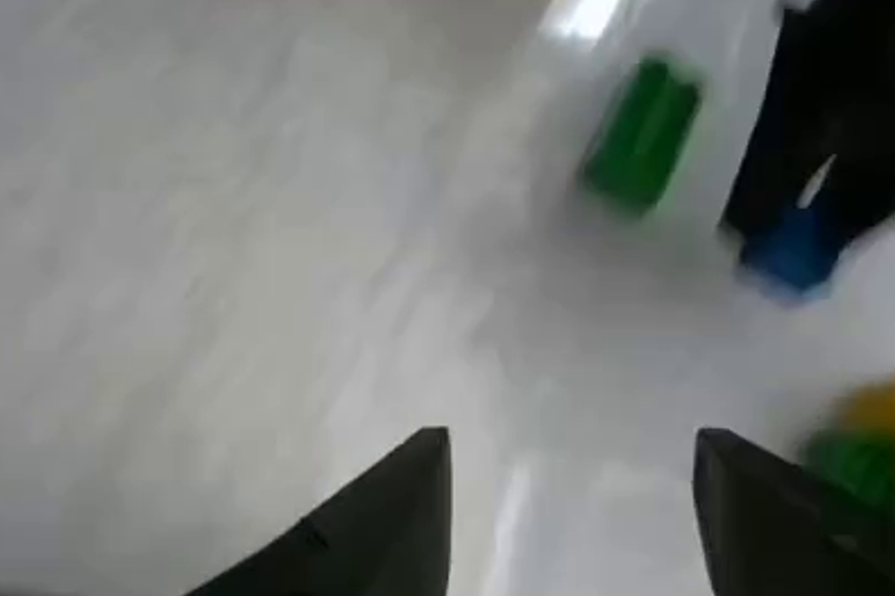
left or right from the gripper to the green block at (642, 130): Right
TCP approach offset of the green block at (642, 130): 20.7 centimetres
